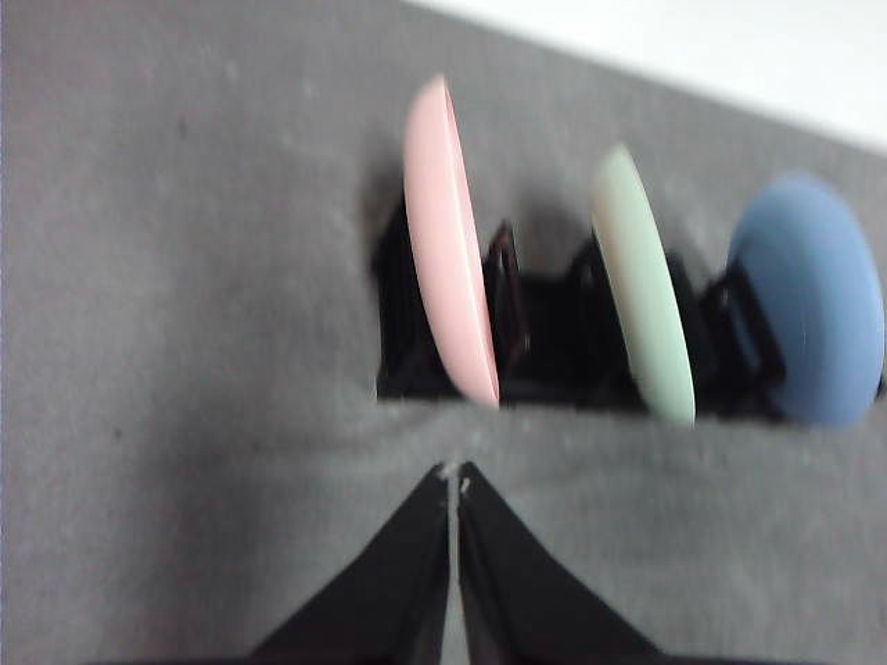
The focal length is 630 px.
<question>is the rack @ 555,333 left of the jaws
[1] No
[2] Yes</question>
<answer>1</answer>
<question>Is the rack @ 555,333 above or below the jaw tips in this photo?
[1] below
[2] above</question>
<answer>2</answer>
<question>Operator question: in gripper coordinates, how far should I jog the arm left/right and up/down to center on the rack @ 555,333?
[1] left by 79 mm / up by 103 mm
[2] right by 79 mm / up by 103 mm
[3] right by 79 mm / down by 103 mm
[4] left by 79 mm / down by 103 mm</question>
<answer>3</answer>
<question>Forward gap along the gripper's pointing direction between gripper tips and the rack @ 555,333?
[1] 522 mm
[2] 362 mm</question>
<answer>2</answer>
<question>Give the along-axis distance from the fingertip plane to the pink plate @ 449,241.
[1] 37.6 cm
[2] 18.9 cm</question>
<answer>2</answer>
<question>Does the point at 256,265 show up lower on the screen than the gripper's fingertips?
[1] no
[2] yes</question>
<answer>1</answer>
